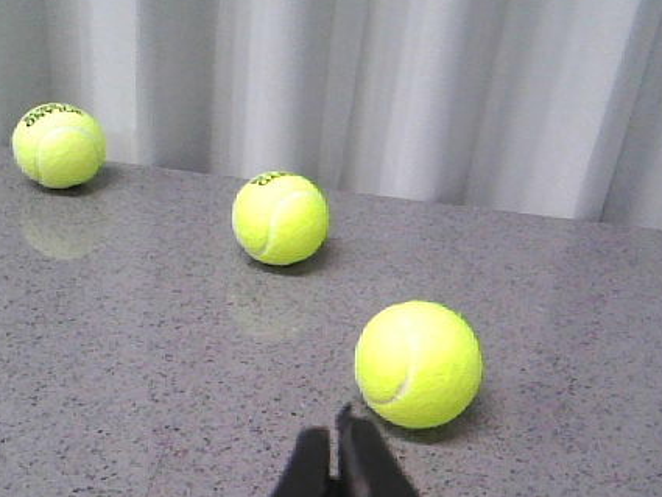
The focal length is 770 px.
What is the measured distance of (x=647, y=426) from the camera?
435mm

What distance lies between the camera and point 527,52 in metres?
0.660

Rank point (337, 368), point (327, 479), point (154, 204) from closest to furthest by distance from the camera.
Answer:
1. point (327, 479)
2. point (337, 368)
3. point (154, 204)

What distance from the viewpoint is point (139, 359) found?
1.429 ft

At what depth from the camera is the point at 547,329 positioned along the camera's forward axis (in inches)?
20.30

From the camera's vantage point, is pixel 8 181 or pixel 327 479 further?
pixel 8 181

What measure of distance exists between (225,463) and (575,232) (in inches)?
16.21

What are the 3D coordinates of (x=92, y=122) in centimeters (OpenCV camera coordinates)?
(-18.9, -10.0, 61.3)

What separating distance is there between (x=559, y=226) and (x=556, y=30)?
0.538 feet

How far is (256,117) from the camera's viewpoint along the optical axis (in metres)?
0.676

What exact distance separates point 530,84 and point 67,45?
0.402m

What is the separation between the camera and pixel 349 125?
695mm

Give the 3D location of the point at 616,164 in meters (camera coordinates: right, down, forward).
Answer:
(0.255, -0.075, 0.695)

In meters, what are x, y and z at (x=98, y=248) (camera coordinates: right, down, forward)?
(-0.165, 0.000, 0.545)

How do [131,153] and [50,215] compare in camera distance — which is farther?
[131,153]

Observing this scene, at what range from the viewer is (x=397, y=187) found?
69.7 centimetres

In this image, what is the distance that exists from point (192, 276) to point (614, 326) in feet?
0.957

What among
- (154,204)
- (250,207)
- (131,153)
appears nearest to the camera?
(250,207)

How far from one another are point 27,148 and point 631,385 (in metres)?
0.460

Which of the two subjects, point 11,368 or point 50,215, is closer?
point 11,368

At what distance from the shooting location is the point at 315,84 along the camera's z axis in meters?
0.666

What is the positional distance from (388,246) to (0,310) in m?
0.284

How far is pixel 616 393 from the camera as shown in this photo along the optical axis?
46.0cm
